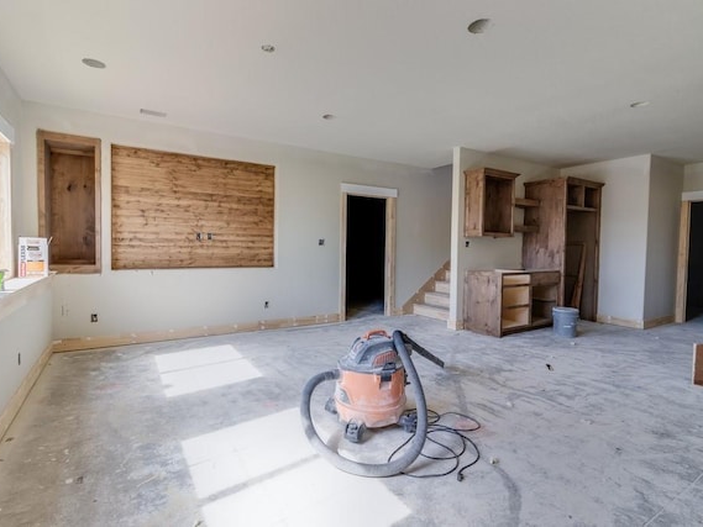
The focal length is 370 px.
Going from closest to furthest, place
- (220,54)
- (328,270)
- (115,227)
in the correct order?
(220,54), (115,227), (328,270)

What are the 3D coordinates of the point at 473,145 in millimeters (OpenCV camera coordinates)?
(1702, -1661, 5290)

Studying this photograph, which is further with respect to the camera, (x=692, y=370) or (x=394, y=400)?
(x=692, y=370)

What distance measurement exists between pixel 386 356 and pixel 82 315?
3.71 metres

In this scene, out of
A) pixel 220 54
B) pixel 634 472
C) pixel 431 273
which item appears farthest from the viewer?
pixel 431 273

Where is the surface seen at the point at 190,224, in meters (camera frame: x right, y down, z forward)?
(-2.07, -0.51, 4.71)

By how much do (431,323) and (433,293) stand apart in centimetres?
98

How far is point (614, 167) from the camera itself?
6.12 metres

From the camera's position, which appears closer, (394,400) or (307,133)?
(394,400)

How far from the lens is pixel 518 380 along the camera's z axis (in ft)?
11.3

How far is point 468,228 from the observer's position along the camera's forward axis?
5446 millimetres

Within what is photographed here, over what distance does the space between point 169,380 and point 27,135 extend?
117 inches

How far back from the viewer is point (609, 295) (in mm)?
6137

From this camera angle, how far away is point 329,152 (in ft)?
18.6

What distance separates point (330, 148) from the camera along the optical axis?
550 cm

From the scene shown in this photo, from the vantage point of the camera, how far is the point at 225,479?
1.90 m

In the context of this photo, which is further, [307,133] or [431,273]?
[431,273]

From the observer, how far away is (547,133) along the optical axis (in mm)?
4753

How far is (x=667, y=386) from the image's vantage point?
11.0 feet

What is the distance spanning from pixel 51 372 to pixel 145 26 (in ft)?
10.2

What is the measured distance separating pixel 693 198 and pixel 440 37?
20.0 ft

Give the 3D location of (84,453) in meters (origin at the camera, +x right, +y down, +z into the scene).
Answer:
(-1.54, 1.10, 2.09)

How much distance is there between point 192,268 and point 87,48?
2.62m
